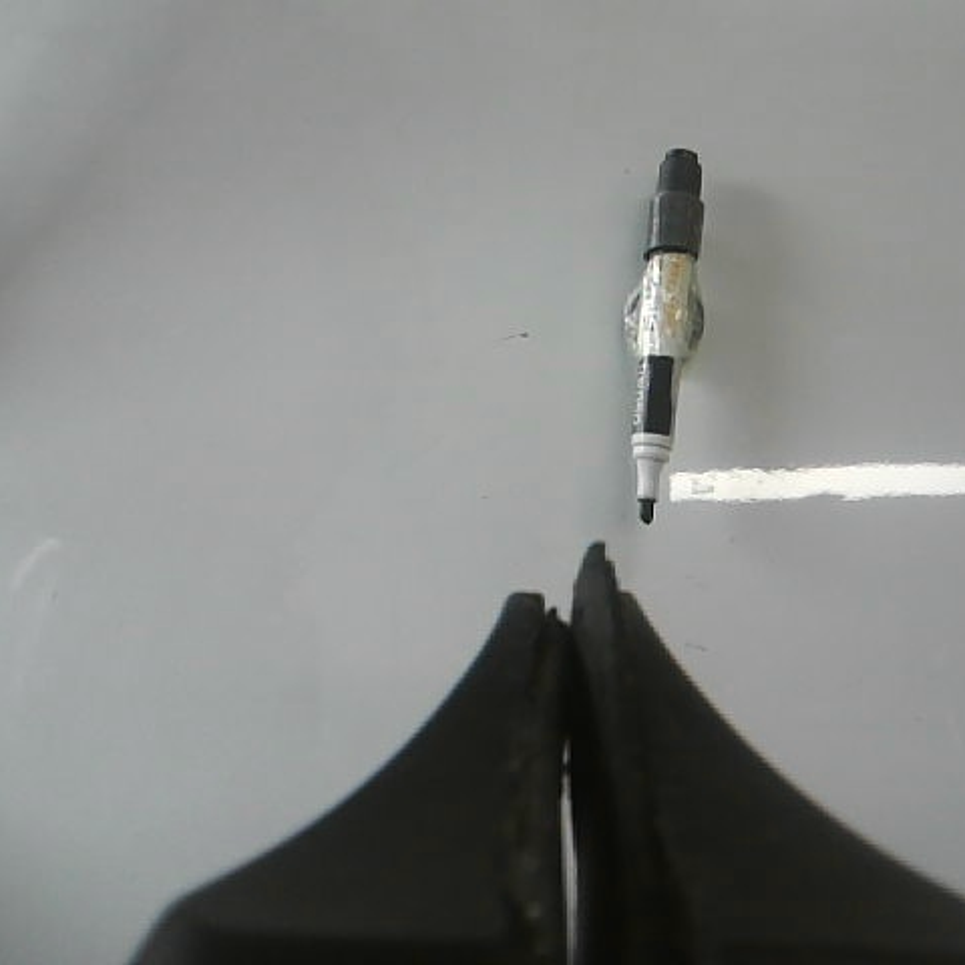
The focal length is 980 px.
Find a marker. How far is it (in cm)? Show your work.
Location: (662, 352)
Edge pixels: (661, 160), (666, 463)
Apparent size = sqrt((666 - 661)^2 + (463 - 160)^2) = 303 px
Real size ≈ 11.3 cm
Distance = focal length * real size / apparent size = 980 * 11.3 / 303 = 36.5 cm
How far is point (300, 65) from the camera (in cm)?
39.1
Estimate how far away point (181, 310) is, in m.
0.378
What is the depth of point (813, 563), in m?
0.356
